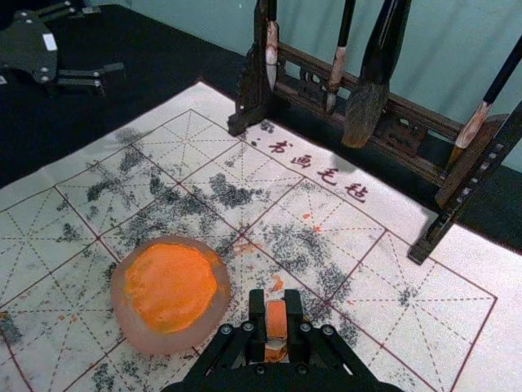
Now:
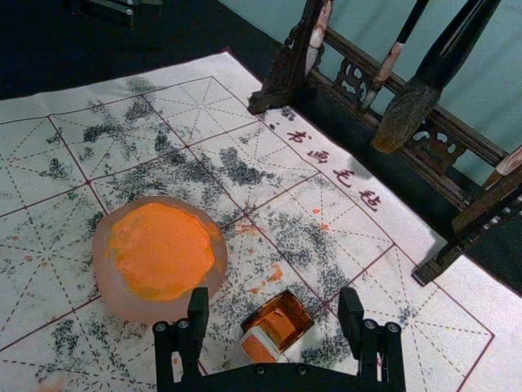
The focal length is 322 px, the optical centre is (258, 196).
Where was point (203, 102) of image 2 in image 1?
[187, 136]
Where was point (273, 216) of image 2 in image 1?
[267, 230]
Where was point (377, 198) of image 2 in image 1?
[363, 188]
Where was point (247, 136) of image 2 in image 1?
[232, 159]
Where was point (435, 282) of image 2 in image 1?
[431, 258]
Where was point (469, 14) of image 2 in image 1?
[388, 13]
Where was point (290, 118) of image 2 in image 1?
[270, 131]
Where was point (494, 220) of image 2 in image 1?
[465, 192]
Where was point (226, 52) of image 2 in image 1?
[200, 82]
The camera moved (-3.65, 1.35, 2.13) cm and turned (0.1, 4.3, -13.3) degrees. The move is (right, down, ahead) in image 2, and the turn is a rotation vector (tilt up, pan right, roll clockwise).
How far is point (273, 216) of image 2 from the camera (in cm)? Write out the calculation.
Same point in image 1: (267, 230)
Lens distortion: small
Without the rotation = (267, 230) rotated by (-0.1, -4.3, 13.3) degrees = (235, 229)
Shift in x = 235 - 273 = -38 px
Pixels from centre = 235 - 258 = -23 px
Depth = (focal length * move right - pixels from centre * move ahead) / shift = (322 * (-3.65) - (-23) * 2.13) / (-38) = (-1175.3 - (-48.99)) / (-38) = -1126.31 / (-38) = 29.6 cm
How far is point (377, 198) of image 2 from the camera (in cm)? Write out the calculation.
Same point in image 1: (363, 188)
Lens distortion: small
Without the rotation = (363, 188) rotated by (-0.1, -4.3, 13.3) degrees = (336, 210)
Shift in x = 336 - 377 = -41 px
Pixels from centre = 336 - 258 = 78 px
Depth = (focal length * move right - pixels from centre * move ahead) / shift = (322 * (-3.65) - 78 * 2.13) / (-41) = (-1175.3 - 166.14) / (-41) = -1341.44 / (-41) = 32.7 cm
